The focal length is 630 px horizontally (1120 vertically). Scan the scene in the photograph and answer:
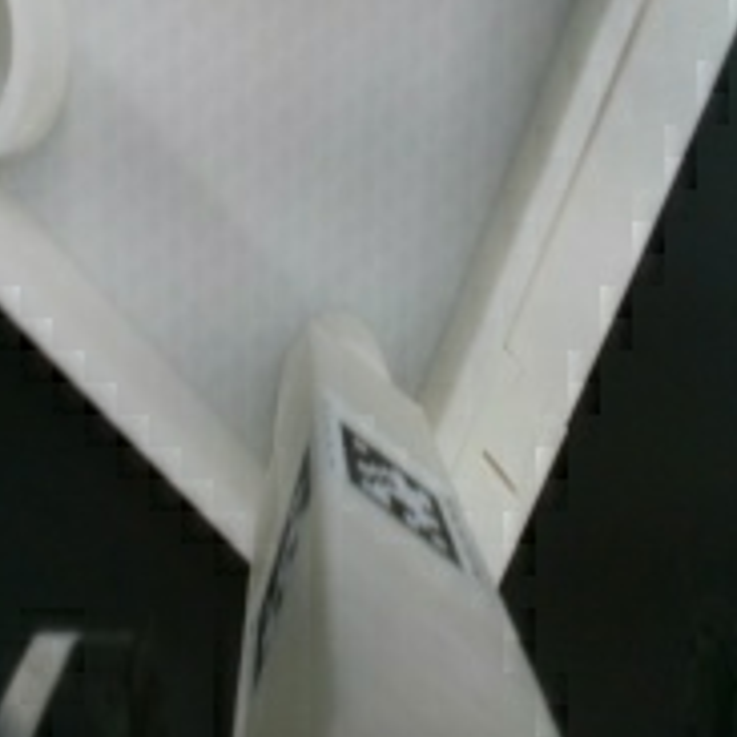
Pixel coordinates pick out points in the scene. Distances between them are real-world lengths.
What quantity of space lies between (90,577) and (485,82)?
0.137 metres

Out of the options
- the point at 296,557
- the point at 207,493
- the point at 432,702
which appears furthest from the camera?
the point at 207,493

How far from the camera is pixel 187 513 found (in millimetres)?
185

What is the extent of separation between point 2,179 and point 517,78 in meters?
0.139

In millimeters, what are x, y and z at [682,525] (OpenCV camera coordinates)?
(99, 28, 200)

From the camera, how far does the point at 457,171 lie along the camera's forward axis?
0.179 metres

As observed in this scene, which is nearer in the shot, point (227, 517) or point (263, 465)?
point (227, 517)

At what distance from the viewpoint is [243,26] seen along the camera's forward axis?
169 millimetres

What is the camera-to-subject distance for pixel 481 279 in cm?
17.1

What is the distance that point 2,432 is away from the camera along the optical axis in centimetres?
17.8

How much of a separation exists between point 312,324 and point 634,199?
0.086 metres

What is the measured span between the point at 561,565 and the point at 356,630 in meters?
0.147

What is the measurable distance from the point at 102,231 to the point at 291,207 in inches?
1.99

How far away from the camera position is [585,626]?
7.91 inches

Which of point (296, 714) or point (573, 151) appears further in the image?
point (573, 151)

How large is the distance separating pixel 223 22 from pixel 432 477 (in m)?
0.094

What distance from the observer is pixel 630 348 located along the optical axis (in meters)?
0.191

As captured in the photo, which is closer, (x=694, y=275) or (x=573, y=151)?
(x=573, y=151)

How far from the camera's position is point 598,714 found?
0.205 metres

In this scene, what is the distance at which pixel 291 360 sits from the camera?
6.66 inches

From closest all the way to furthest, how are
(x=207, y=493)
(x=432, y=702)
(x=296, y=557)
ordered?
(x=432, y=702), (x=296, y=557), (x=207, y=493)

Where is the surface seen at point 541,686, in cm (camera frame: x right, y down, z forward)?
(5.5, 5.7, 20.2)

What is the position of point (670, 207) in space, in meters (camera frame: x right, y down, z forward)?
(0.089, -0.027, 0.187)
